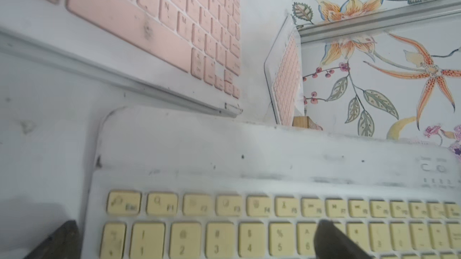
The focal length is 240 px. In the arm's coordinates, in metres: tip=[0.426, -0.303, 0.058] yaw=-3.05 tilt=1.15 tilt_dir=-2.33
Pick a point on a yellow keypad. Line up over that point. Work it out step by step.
Yellow keypad: pixel (122, 200)
Where the gripper would land: (152, 224)
Offset right in the picture ≈ -0.009 m
Offset up in the picture ≈ 0.011 m
Picture right, in the arm's axes = (cos(yaw), sin(yaw)) = (cos(-3.05), sin(-3.05)) = (-0.996, -0.091)
Picture up, in the arm's axes = (-sin(yaw), cos(yaw)) = (0.091, -0.996)
Move = offset right × picture right + offset up × picture up = -0.009 × (-0.996, -0.091) + 0.011 × (0.091, -0.996) = (0.010, -0.010) m
New position = tip + move = (0.426, -0.303) + (0.010, -0.010) = (0.436, -0.313) m
Length of the move = √(0.010² + (-0.010)²) = 0.014 m
Already lined up (within 0.02 m)? 0.014 < 0.02, so yes
